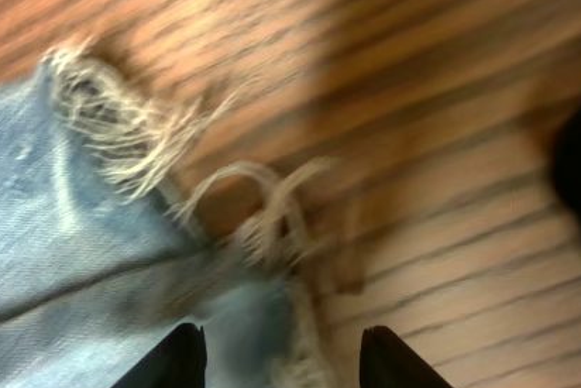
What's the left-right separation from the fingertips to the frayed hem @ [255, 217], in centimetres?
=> Left by 0.5 cm.
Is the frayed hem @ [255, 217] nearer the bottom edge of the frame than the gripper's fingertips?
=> No.
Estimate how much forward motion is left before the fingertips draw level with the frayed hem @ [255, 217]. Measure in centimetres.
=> 1.7 cm.
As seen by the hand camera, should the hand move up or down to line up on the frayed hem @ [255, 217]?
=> Up.
